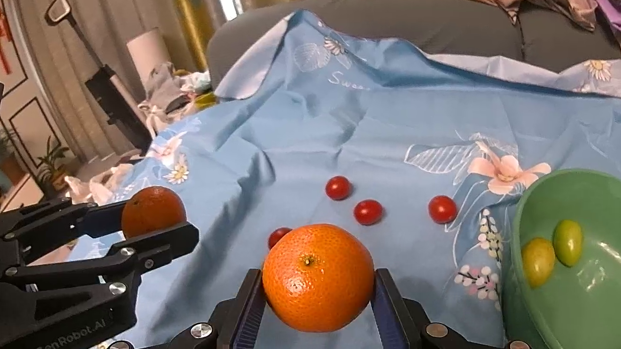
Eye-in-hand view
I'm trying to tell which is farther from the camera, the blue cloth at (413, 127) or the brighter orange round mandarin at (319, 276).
The blue cloth.
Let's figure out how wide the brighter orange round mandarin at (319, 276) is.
Approx. 4.1cm.
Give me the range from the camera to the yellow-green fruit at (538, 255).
Approx. 18.7cm.
